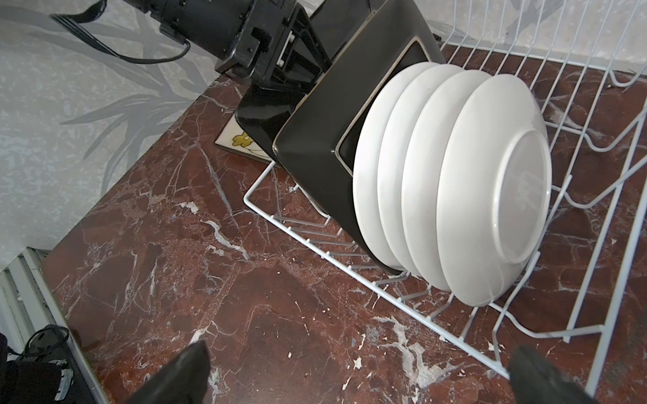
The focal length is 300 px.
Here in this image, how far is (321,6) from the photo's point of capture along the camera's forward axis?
0.940 feet

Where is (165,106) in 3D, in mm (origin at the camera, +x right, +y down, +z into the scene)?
(-361, -209, 736)

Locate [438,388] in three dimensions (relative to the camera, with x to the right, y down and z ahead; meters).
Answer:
(0.116, 0.175, 0.304)

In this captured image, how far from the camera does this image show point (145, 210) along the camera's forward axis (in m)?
0.590

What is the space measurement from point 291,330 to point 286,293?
45 millimetres

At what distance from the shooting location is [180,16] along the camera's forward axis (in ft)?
0.721

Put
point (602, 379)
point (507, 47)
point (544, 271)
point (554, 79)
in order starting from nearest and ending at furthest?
point (602, 379), point (544, 271), point (554, 79), point (507, 47)

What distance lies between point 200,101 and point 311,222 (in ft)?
1.405

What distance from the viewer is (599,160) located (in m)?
0.335

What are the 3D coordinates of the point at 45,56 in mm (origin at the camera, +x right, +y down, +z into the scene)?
(-476, -239, 566)

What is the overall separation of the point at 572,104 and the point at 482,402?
0.370m

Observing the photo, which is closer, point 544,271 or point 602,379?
point 602,379

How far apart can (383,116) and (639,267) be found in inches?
11.88

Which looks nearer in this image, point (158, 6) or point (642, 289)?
point (158, 6)

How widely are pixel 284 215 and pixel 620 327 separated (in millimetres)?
407

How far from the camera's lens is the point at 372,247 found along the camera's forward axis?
278mm

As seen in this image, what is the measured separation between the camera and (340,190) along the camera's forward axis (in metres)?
0.259

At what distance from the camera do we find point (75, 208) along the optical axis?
2.280 feet

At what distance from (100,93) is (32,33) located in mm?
123

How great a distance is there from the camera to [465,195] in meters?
0.216

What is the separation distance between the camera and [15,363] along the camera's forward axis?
1.389 feet

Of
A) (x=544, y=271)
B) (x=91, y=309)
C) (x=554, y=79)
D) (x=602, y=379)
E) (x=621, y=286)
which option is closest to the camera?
(x=621, y=286)
